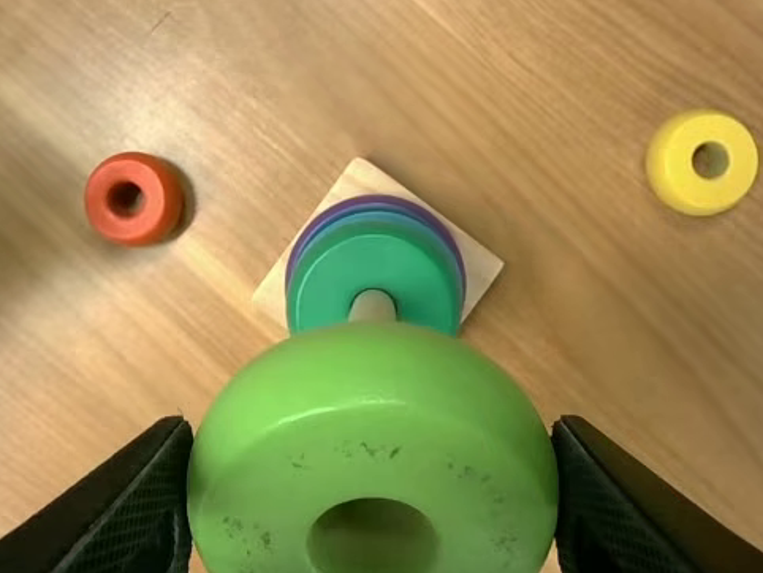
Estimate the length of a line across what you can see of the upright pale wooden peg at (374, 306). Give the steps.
Real size ≈ 1.3 cm
Edges: (352, 306), (394, 306)
Size in the image = 394 - 352 = 42 px
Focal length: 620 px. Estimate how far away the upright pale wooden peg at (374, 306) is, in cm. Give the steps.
Depth = focal length * real size / size in the image = 620 * 1.3 / 42 = 19.2 cm
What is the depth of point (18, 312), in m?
0.300
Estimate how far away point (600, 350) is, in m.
0.299
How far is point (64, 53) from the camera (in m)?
0.294
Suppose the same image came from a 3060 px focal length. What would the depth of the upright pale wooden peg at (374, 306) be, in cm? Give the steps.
Depth = focal length * real size / size in the image = 3060 * 1.3 / 42 = 94.7 cm
